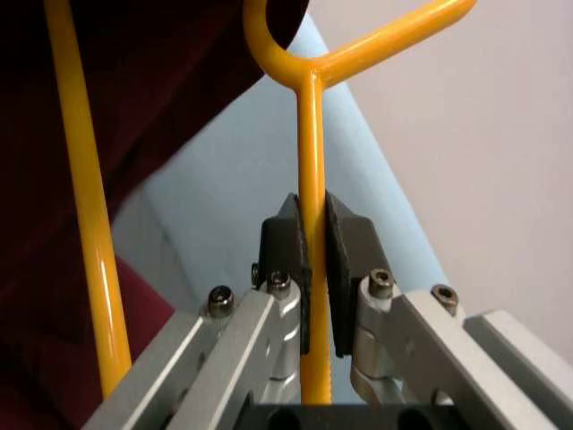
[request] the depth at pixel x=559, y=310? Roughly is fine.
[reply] 46 centimeters
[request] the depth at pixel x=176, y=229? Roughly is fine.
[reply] 55 centimeters
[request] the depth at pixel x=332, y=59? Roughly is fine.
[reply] 13 centimeters
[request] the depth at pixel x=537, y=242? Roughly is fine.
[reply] 46 centimeters
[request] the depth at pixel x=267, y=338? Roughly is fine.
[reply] 7 centimeters
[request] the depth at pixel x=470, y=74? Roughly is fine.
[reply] 48 centimeters
